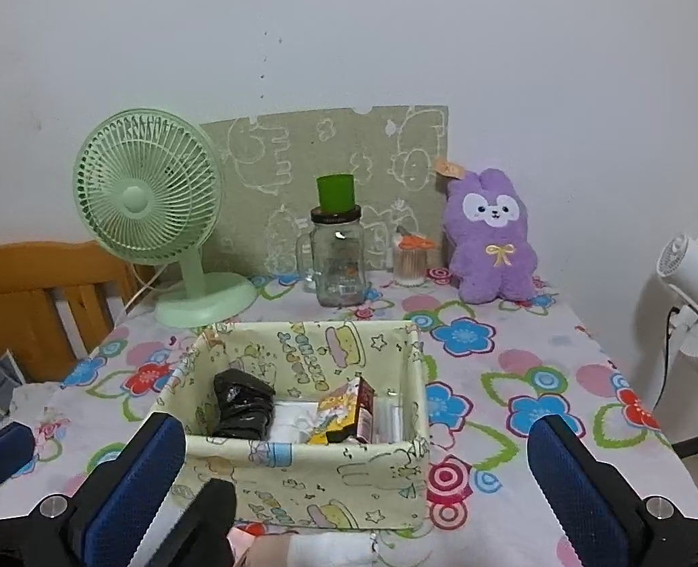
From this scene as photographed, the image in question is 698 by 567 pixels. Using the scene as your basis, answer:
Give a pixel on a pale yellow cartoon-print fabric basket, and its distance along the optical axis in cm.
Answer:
(305, 485), 25.2 cm

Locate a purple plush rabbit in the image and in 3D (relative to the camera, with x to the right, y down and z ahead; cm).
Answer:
[491, 241], at (20.9, -6.2, 58.8)

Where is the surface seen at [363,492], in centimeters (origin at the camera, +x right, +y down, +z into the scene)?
(0.9, 13.8, 25.2)

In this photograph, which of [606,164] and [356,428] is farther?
[606,164]

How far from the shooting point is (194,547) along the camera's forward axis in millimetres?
83

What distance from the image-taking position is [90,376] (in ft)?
1.581

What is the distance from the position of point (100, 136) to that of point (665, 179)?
97.8 centimetres

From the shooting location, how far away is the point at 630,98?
59.0cm

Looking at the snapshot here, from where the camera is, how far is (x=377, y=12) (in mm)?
572

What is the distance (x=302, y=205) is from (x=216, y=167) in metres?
0.236

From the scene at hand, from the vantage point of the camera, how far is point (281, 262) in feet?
2.483

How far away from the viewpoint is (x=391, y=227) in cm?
72.3

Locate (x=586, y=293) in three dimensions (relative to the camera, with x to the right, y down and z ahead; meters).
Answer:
(0.486, 0.016, 0.753)

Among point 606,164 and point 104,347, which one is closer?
point 104,347

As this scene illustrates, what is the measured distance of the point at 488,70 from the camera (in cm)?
60.2

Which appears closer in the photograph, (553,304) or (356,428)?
(356,428)

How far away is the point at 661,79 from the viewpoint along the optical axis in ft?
1.847

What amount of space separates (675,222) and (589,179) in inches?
9.97

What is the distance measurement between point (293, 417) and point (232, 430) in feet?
0.213
